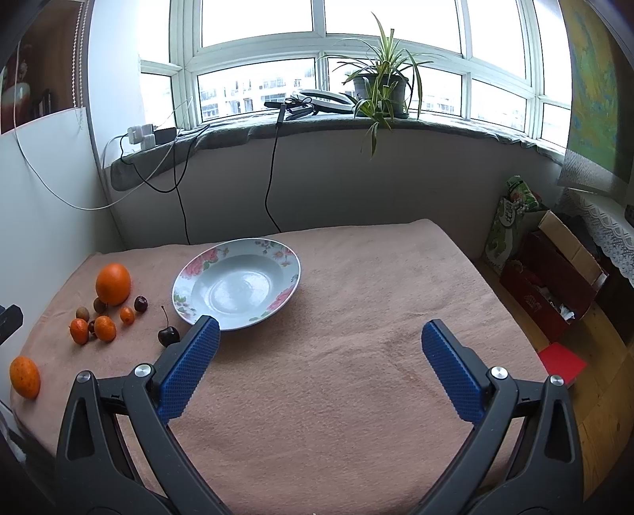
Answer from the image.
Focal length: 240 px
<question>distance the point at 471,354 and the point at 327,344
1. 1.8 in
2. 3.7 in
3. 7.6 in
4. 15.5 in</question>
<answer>3</answer>
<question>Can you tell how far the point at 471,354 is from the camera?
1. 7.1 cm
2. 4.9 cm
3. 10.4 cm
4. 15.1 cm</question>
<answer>1</answer>
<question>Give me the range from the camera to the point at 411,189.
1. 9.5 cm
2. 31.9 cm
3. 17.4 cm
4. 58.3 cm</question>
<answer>4</answer>
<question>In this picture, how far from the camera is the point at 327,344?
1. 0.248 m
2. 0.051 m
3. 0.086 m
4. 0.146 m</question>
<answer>1</answer>
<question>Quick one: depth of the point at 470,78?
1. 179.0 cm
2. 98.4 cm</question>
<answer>2</answer>
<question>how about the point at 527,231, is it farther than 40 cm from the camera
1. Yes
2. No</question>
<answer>1</answer>
